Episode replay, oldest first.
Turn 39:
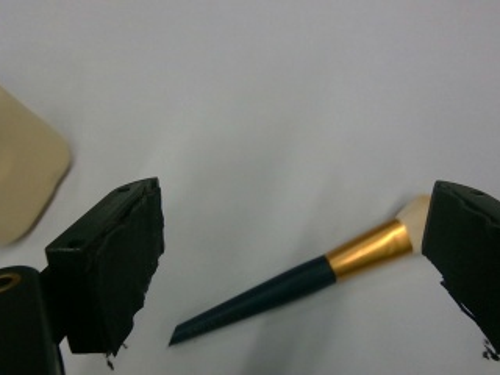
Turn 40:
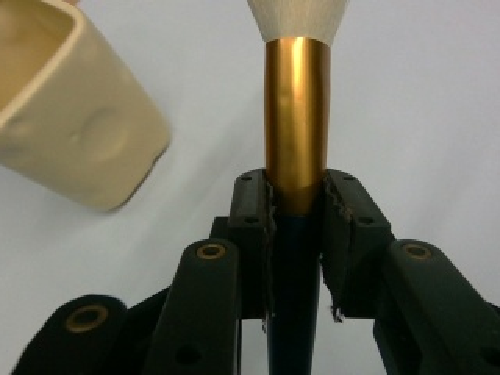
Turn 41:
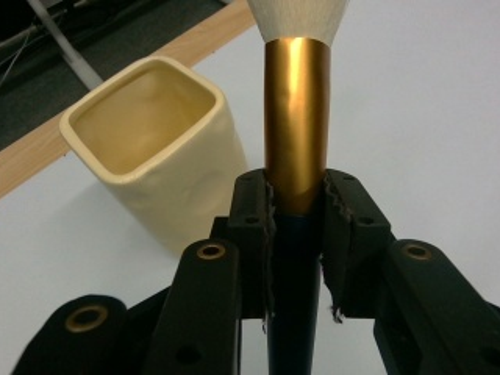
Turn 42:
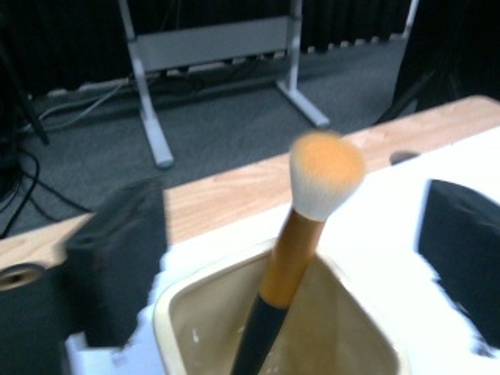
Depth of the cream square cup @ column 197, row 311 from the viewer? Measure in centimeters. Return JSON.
{"answer_cm": 15.9}
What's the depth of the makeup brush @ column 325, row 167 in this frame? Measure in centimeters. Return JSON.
{"answer_cm": 13.3}
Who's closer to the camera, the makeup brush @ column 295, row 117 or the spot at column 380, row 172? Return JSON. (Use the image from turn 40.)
{"answer": "makeup brush @ column 295, row 117"}
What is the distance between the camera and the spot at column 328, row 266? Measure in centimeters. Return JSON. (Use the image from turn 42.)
{"answer_cm": 15.2}
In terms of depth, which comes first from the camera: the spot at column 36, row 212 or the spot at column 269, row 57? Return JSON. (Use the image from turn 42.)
{"answer": "spot at column 36, row 212"}
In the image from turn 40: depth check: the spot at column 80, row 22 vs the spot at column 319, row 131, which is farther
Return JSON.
{"answer": "spot at column 80, row 22"}
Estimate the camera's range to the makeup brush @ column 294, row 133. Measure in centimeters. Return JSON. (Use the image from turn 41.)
{"answer_cm": 8.4}
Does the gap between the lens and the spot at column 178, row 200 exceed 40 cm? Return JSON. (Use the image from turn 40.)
{"answer": false}
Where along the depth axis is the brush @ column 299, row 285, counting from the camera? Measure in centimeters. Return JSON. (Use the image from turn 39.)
{"answer_cm": 18.4}
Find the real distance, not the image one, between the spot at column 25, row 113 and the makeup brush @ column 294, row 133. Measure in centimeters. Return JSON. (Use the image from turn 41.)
{"answer_cm": 172.1}
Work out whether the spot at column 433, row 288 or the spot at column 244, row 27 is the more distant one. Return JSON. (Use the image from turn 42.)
{"answer": "spot at column 244, row 27"}
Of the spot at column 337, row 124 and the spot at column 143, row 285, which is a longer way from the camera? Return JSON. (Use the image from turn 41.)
{"answer": "spot at column 337, row 124"}
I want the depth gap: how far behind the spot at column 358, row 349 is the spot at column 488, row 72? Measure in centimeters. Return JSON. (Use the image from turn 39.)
{"answer_cm": 5.0}
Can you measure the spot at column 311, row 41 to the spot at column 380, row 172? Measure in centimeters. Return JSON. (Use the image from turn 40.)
{"answer_cm": 16.5}
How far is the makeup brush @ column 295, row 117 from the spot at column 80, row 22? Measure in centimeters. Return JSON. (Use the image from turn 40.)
{"answer_cm": 13.4}
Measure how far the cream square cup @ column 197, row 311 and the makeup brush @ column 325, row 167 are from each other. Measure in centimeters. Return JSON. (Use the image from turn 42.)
{"answer_cm": 8.9}
